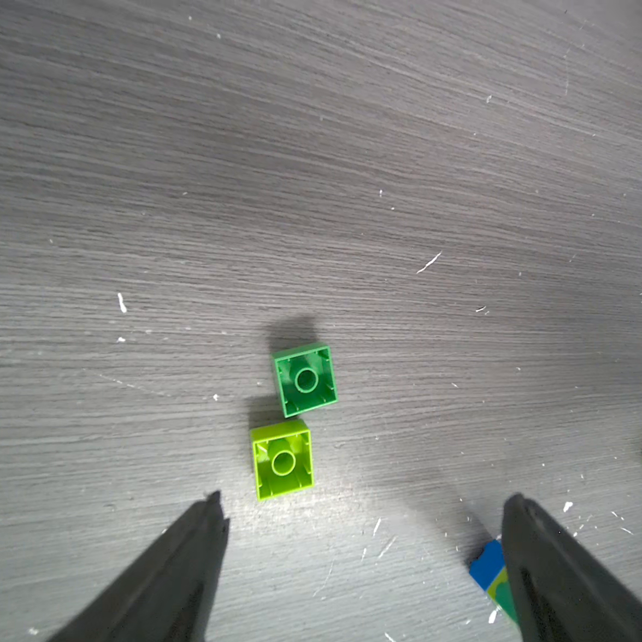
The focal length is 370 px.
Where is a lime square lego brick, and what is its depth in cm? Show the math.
Location: (283, 463)
Edges: (254, 463), (311, 456)
Apparent span = √((311 - 254)² + (463 - 456)²) = 57 px
Real span ≈ 3.3 cm
Distance from the camera = focal length × real span / apparent span = 370 × 3.3 / 57 = 21.4 cm
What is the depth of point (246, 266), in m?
0.213
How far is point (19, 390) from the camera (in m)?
0.177
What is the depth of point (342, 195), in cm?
23.2
